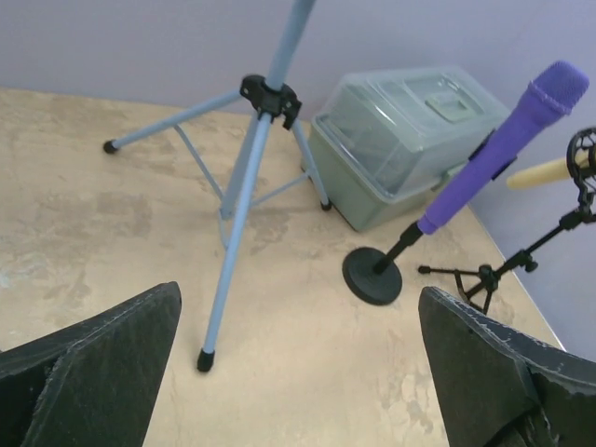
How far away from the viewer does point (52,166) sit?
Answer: Point (52,166) sits about 58.9 centimetres away.
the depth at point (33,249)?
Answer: Close to 50.7 centimetres.
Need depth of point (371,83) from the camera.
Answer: I'd estimate 64.6 centimetres.
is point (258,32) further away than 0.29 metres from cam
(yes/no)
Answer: yes
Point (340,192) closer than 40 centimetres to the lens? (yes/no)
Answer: no
